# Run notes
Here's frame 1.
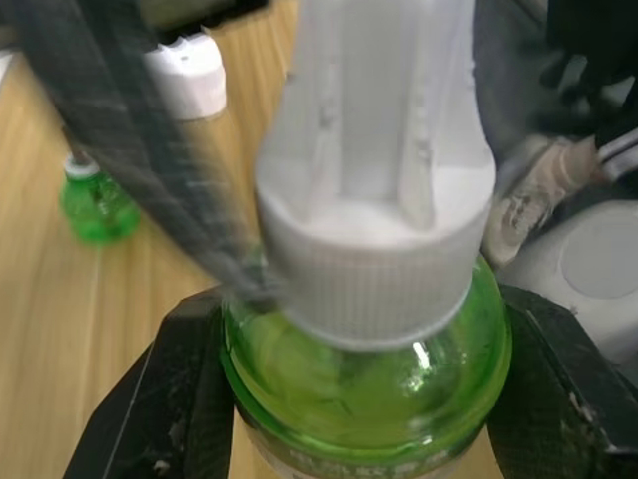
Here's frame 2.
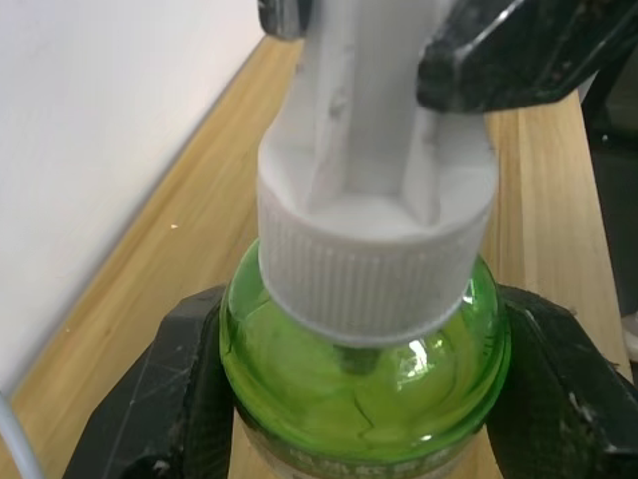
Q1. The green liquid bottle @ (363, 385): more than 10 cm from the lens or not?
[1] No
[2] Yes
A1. [1]

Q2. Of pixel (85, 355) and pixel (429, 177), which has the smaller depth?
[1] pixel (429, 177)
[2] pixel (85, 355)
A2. [1]

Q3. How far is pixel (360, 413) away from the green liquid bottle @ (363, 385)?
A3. 0.4 cm

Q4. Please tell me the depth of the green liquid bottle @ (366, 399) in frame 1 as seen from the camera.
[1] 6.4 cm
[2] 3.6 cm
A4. [1]

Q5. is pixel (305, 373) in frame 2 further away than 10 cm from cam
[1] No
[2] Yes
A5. [1]

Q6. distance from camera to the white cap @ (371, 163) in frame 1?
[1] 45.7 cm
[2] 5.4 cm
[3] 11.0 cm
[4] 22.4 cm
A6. [2]

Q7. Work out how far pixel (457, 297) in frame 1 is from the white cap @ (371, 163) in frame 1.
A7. 1.9 cm

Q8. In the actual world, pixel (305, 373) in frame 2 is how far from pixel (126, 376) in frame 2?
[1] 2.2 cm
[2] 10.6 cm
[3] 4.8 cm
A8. [1]

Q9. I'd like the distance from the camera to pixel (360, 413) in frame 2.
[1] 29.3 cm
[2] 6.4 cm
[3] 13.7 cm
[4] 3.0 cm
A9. [2]

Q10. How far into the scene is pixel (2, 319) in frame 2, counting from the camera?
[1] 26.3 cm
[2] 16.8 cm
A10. [1]

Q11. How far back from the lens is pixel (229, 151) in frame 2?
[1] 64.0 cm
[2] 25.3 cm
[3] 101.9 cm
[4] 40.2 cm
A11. [4]

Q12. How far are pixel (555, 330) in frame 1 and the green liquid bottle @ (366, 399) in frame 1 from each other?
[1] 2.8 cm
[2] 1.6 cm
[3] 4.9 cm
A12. [1]

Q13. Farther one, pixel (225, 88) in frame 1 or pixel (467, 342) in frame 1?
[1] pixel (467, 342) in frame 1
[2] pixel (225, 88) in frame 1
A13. [2]

